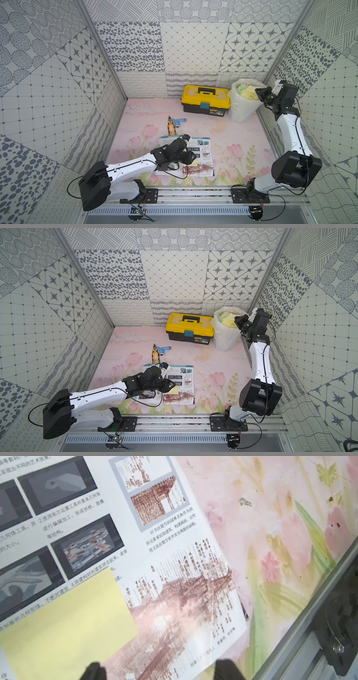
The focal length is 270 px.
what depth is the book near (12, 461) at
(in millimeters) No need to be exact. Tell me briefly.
About 157 millimetres.
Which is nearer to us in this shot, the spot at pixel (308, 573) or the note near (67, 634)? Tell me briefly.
Should be the note near (67, 634).
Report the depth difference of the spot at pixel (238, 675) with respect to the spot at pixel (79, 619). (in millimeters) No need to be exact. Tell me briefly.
Estimated -89 millimetres.
